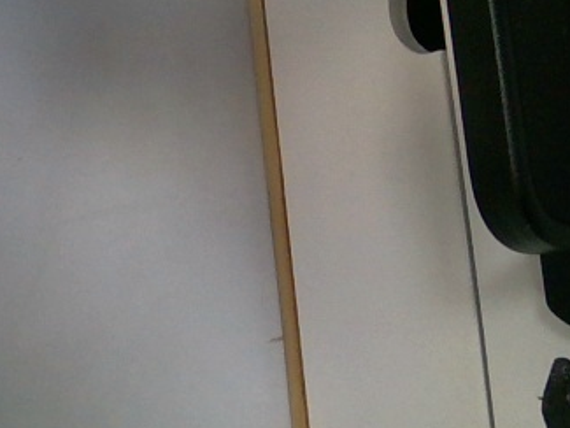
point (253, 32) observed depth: 13.0in
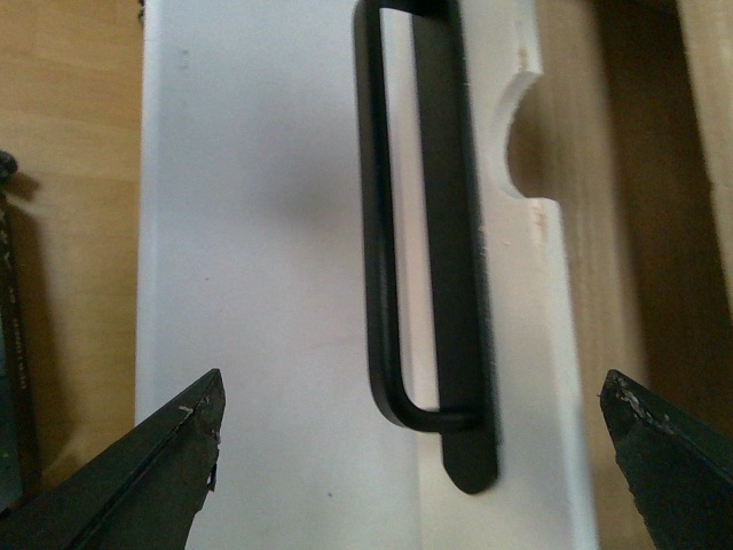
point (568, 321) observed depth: 4.9in
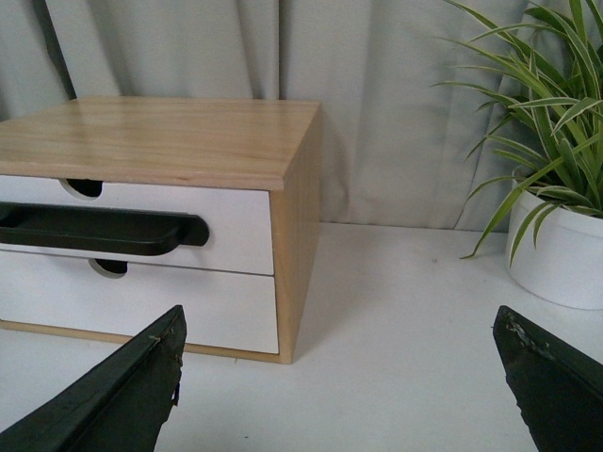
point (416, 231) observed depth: 24.1in
